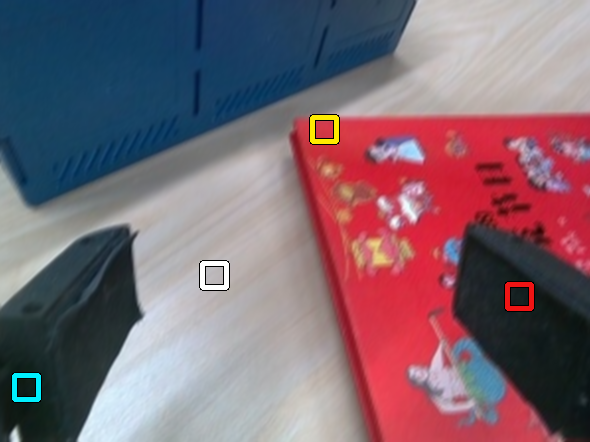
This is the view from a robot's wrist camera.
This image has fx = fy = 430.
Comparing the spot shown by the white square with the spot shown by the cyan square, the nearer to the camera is the spot shown by the cyan square.
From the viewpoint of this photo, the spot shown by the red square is 3 inches away.
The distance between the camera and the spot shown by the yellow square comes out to 8 inches.
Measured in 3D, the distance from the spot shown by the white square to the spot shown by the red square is 5 inches.
